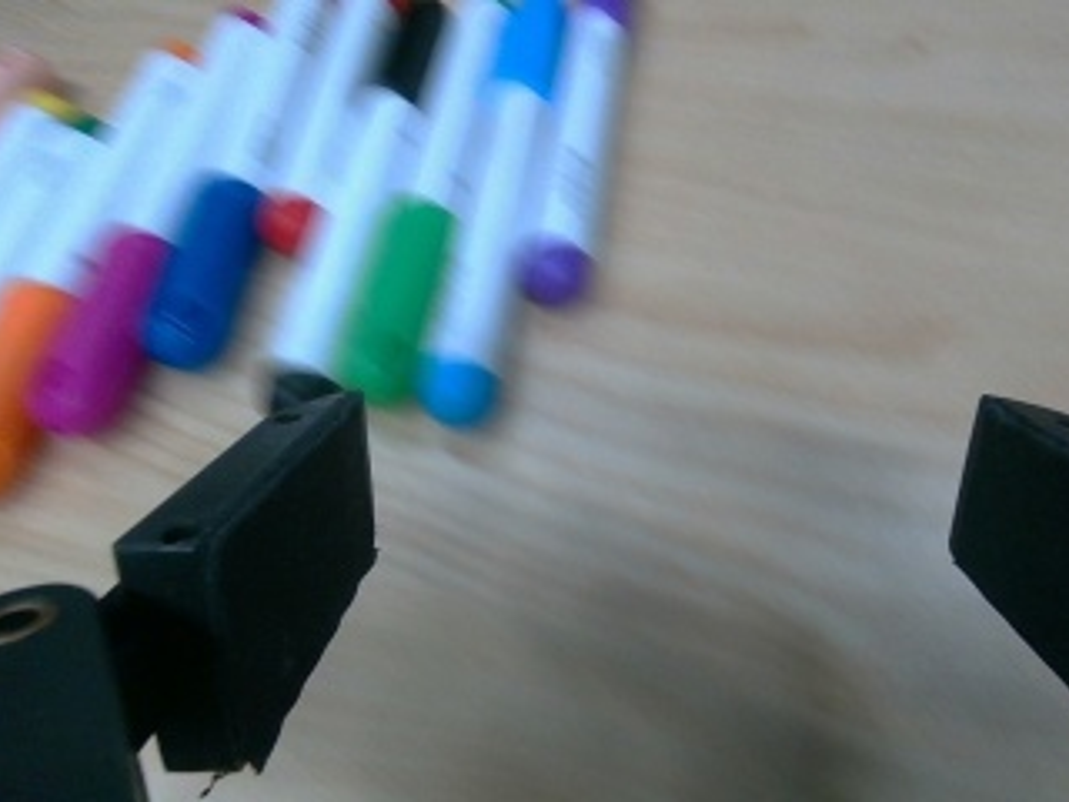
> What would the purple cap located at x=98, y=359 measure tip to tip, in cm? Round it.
5 cm
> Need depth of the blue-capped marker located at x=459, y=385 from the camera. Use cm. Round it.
14 cm
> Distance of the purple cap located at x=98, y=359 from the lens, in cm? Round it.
15 cm
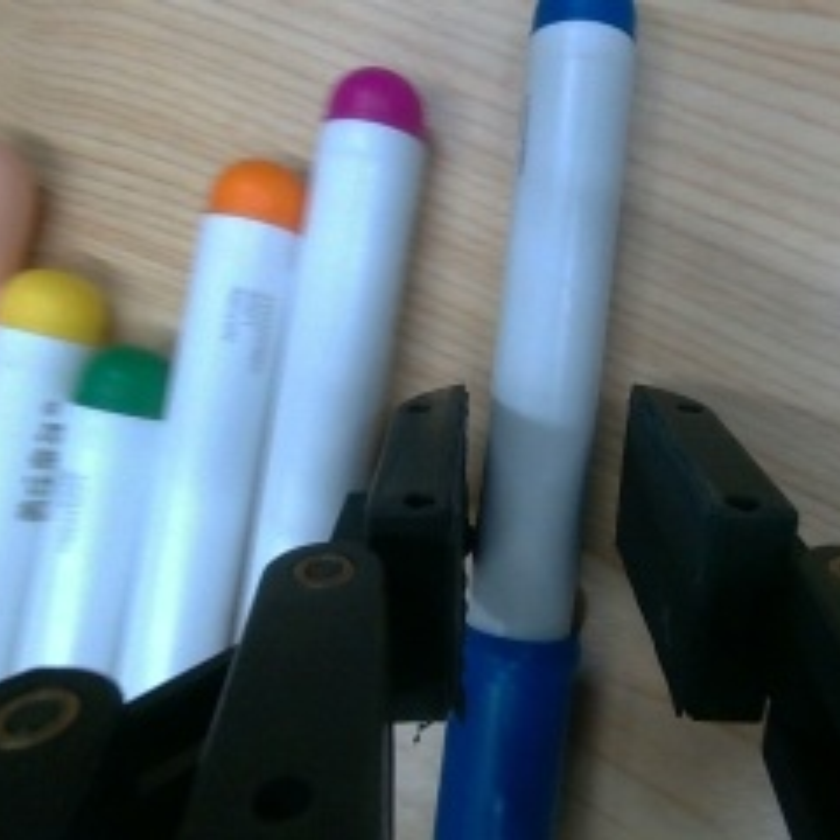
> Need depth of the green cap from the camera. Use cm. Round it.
11 cm
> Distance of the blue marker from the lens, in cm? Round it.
10 cm
